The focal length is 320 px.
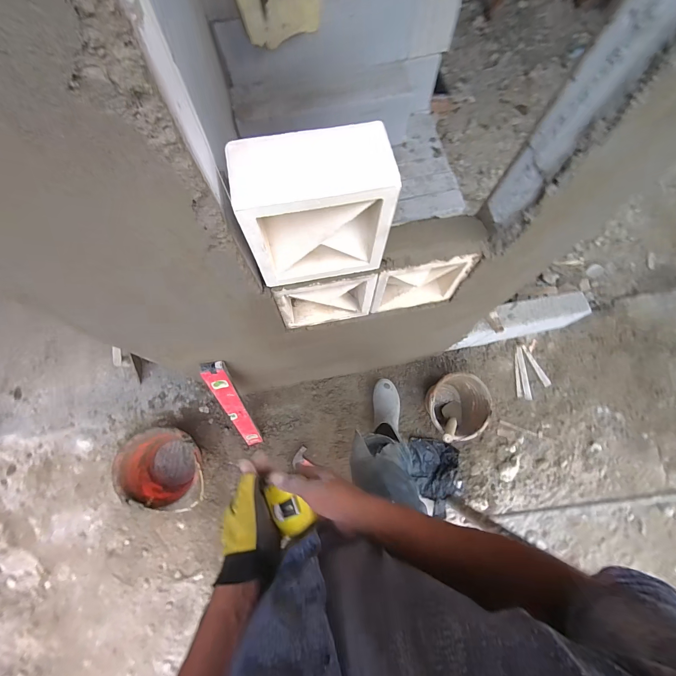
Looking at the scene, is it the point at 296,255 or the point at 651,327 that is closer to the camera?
the point at 296,255

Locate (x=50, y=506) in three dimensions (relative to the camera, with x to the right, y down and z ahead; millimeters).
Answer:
(-1144, 672, 1282)

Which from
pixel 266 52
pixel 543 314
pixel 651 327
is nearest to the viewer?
pixel 266 52

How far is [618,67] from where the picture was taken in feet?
1.086

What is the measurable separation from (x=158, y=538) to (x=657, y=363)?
7.439 ft

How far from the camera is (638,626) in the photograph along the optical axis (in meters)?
0.220

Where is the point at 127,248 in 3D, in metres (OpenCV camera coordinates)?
(-0.249, -0.106, 0.383)

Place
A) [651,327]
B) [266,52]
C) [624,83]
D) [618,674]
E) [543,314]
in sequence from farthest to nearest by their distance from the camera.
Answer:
1. [651,327]
2. [543,314]
3. [266,52]
4. [624,83]
5. [618,674]

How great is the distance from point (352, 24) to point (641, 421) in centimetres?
185.4

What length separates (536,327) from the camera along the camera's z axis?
51.09 inches

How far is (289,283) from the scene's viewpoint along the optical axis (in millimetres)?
565

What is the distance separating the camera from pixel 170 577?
1.211 m

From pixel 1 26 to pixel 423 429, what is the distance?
1.418 meters

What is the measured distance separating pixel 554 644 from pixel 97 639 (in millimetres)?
1704

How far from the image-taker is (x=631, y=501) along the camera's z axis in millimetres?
1281

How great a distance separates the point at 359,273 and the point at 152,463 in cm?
119.9

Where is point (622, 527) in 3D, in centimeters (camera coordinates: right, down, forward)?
(112.6, 74.7, 125.4)

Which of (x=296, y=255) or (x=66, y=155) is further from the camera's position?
(x=296, y=255)

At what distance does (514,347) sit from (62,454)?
197.1 centimetres

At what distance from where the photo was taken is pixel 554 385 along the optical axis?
142.4cm

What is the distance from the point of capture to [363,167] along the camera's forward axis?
39.5 cm

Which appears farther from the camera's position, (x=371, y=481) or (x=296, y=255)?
(x=371, y=481)

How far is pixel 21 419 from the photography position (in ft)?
4.453
